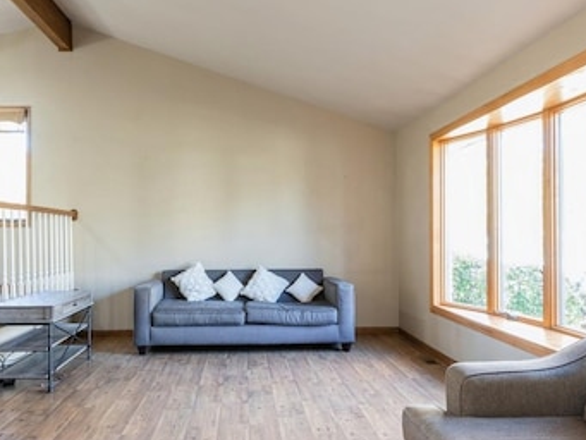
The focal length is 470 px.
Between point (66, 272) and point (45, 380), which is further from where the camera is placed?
point (66, 272)

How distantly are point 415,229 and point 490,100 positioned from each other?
185cm

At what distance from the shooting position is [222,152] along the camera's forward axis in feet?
18.0

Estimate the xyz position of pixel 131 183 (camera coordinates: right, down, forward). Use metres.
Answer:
(-1.91, -0.43, 5.33)

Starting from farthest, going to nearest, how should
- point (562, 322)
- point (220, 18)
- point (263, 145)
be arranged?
point (263, 145) → point (220, 18) → point (562, 322)

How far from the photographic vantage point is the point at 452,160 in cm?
467

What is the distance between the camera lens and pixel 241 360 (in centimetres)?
433

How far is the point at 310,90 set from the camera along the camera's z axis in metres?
5.08

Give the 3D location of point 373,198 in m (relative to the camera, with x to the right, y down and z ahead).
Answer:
(0.93, -0.25, 5.70)

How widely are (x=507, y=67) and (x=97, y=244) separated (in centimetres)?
440

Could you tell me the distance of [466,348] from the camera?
3.90 metres

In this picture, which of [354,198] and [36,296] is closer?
[36,296]

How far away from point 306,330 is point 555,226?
2327 mm

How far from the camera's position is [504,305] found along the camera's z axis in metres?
3.93

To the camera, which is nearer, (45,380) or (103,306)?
(45,380)

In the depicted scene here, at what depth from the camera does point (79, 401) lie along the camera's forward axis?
314 cm

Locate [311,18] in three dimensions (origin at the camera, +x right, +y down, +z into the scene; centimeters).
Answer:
(12, -144, 344)

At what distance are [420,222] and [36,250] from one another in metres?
3.96

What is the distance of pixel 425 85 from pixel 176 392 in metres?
3.20

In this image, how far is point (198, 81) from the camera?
548cm

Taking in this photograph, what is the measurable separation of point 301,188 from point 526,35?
9.86 ft

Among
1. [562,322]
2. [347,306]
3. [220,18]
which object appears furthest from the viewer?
[347,306]

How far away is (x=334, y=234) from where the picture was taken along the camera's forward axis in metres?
5.64
